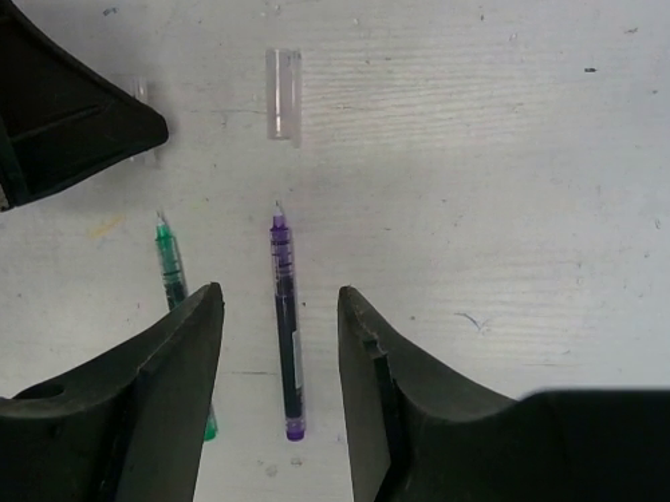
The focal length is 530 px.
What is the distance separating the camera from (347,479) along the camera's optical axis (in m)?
0.279

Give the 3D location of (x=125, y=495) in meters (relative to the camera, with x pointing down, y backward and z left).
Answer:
(0.033, -0.068, 0.028)

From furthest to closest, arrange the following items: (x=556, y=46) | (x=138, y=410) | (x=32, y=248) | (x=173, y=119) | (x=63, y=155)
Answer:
(x=32, y=248) > (x=173, y=119) > (x=556, y=46) > (x=63, y=155) > (x=138, y=410)

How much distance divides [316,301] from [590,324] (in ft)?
0.421

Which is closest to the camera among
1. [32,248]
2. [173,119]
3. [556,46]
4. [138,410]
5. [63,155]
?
[138,410]

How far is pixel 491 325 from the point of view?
25.6 cm

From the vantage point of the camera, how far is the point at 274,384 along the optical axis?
0.898 ft

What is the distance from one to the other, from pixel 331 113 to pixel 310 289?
0.283ft

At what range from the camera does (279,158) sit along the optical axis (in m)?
0.251

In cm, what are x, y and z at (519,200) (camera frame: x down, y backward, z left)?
(-2.3, -24.4, -8.3)

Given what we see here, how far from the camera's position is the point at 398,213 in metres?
0.250

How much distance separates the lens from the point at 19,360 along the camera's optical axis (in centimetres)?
28.8

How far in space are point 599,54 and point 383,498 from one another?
0.732ft

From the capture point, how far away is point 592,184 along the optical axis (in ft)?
0.785

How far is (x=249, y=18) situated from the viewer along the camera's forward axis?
9.46 inches

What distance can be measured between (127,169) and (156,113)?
41mm

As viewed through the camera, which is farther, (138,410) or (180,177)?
(180,177)

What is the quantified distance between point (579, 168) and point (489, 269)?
0.196ft

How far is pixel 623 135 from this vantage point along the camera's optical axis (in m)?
0.234

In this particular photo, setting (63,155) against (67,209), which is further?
(67,209)

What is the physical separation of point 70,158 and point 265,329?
0.124 meters

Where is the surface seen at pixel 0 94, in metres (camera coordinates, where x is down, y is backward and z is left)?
(-0.056, -0.178, 0.120)
